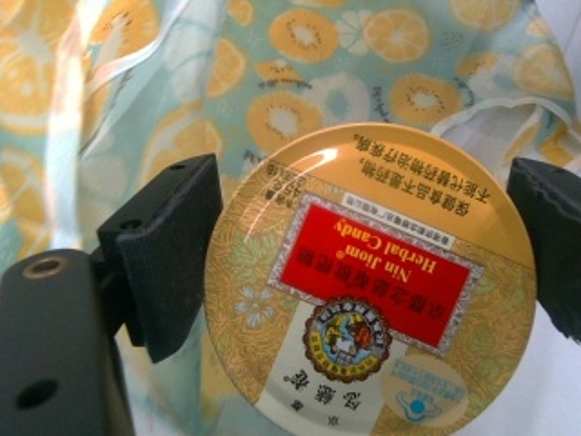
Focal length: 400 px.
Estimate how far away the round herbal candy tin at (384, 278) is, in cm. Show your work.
Physical size ~ 6.3 cm
Edges: (206, 278), (534, 278)
Size in pixels = 534 - 206 = 328 px
Distance = focal length * physical size / size in pixels = 400 * 6.3 / 328 = 7.7 cm
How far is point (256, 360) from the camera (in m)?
0.075
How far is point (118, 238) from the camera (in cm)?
6.5
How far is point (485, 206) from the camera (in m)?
0.075
